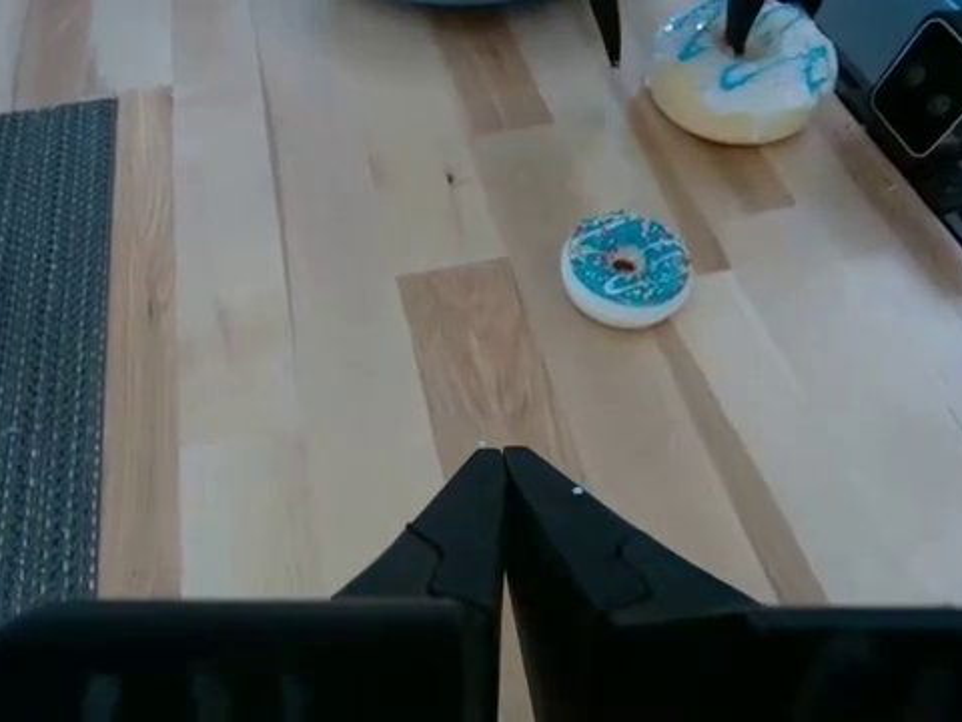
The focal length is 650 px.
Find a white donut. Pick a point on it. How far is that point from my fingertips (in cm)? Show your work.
Where the fingertips would meet: pixel (508, 480), depth ≈ 11.0 cm
White donut: pixel (740, 81), depth ≈ 27.7 cm
Ahead = object depth - fingertip depth = 27.7 - 11.0 = 16.7 cm
Right of the fingertips ≈ 11.6 cm
Down from the fingertips ≈ -14.2 cm
Straight-line distance = sqrt(ahead^2 + right^2 + down^2) = sqrt(16.7^2 + 11.6^2 + (-14.2)^2) = 24.8 cm
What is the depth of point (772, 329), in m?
0.247
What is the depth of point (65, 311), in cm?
25.3
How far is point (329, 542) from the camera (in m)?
0.207
